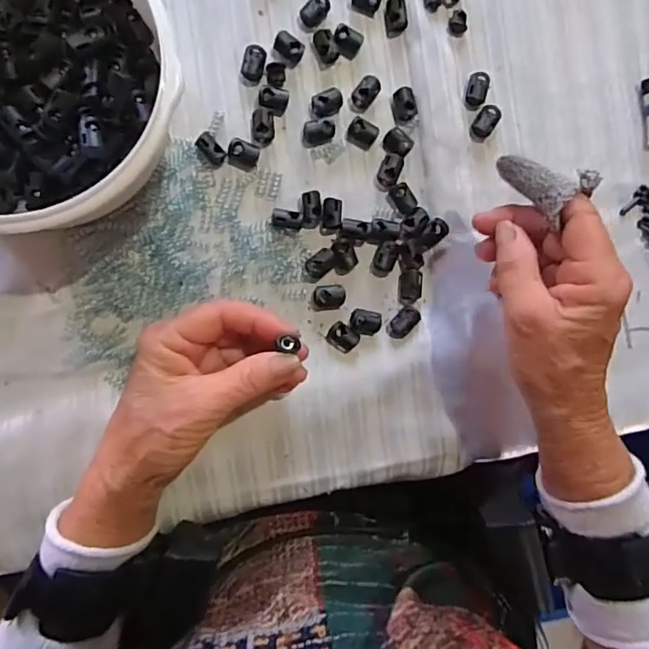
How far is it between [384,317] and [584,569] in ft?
0.605

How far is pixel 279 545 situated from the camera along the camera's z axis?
38.3 centimetres

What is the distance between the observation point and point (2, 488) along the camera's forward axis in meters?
0.330

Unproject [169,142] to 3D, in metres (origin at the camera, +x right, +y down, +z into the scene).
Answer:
(-0.098, -0.117, 0.338)

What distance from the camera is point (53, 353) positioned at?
13.22 inches

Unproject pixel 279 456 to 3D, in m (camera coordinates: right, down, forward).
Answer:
(-0.029, 0.083, 0.349)

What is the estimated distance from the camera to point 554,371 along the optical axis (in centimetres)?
27.5

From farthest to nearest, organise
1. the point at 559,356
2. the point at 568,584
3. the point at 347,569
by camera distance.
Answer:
the point at 347,569, the point at 568,584, the point at 559,356

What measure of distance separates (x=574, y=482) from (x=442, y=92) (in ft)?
0.835

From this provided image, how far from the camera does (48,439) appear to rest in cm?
33.2

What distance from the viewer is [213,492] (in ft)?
1.143

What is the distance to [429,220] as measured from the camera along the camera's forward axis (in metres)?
0.357

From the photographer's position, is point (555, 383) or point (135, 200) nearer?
point (555, 383)

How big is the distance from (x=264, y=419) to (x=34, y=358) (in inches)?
5.74

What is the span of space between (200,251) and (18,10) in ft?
0.535

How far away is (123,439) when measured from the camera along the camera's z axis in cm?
28.3

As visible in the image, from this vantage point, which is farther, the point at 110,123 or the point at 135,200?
the point at 135,200

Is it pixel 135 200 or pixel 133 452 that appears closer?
pixel 133 452

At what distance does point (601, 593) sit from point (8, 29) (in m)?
0.449

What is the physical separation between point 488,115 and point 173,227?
0.222 metres

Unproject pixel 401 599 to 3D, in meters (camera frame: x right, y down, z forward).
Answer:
(0.044, 0.154, 0.313)

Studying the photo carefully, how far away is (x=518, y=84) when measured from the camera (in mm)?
368

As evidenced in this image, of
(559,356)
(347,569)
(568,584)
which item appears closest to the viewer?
(559,356)
